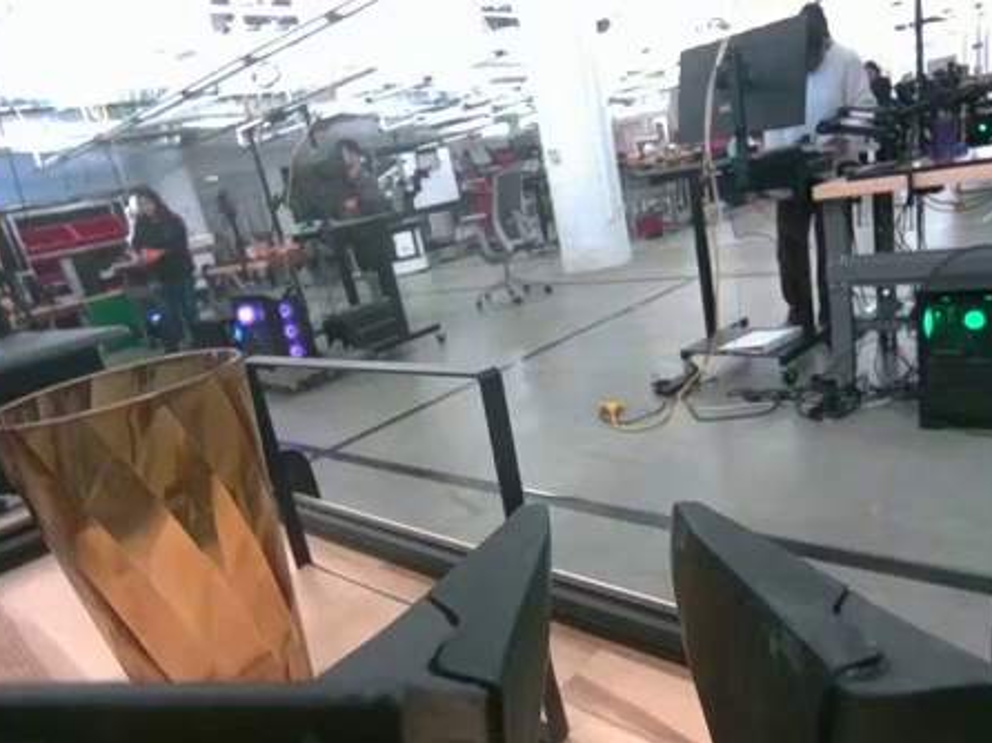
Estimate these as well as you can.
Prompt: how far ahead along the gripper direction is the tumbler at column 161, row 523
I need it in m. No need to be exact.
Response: Close to 0.14 metres.

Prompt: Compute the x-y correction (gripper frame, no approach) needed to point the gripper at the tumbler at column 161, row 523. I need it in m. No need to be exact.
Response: The gripper should go 0.15 metres left and 0.08 metres down.

